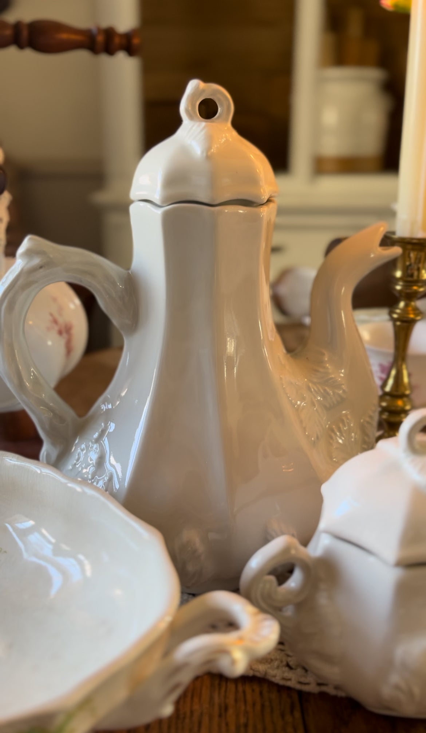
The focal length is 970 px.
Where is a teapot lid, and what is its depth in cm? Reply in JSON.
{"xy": [203, 158], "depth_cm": 44.7}
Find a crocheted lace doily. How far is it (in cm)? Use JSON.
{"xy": [285, 669], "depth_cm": 43.8}
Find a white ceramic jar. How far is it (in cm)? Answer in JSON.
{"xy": [351, 115], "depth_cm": 150.5}
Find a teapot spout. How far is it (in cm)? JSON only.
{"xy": [341, 289], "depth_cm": 52.3}
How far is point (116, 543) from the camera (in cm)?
41.2
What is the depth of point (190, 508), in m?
0.460
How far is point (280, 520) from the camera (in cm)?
47.3
